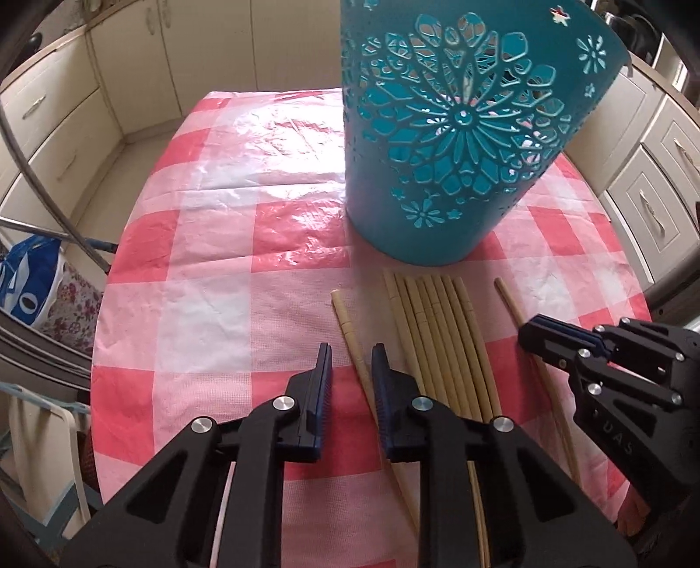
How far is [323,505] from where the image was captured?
0.310 ft

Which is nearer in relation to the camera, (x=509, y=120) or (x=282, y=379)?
(x=509, y=120)

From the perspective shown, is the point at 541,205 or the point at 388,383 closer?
the point at 388,383

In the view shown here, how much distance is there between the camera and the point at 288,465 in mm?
103

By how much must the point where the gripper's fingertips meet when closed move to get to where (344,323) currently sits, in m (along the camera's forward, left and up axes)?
(0.010, 0.002, 0.014)

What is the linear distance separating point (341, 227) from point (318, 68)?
104.6cm

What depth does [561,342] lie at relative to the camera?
111 millimetres

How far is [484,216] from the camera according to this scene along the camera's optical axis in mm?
116

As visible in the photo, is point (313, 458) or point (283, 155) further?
point (283, 155)

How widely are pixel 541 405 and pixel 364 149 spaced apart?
0.178m

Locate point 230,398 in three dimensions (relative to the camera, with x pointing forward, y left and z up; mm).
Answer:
(114, 58, -56)

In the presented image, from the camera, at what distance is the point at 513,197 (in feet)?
0.345

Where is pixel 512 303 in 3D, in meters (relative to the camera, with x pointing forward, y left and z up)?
(0.154, -0.108, -0.012)

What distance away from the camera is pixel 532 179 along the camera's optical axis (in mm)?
94

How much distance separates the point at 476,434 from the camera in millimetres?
68

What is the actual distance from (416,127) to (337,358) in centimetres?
11.0

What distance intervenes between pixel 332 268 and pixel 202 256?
3.20 inches

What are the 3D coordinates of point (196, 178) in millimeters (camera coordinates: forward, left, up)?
(178, 121, 85)

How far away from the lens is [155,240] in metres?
0.150

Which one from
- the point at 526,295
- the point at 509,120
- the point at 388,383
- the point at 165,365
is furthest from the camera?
the point at 526,295

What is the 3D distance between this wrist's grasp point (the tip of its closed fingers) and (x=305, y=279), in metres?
0.049

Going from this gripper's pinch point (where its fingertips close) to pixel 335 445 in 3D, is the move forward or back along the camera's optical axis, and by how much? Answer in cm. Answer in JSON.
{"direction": "back", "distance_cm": 2.0}

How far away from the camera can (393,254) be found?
0.159m

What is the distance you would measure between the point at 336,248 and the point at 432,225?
0.061 metres

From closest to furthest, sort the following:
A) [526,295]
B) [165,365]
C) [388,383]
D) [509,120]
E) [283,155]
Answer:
1. [509,120]
2. [388,383]
3. [165,365]
4. [526,295]
5. [283,155]

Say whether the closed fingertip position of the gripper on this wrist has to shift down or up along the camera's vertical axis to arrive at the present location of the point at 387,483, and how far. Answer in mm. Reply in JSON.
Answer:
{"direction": "down", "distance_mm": 61}

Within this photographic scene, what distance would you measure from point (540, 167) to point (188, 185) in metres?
0.226
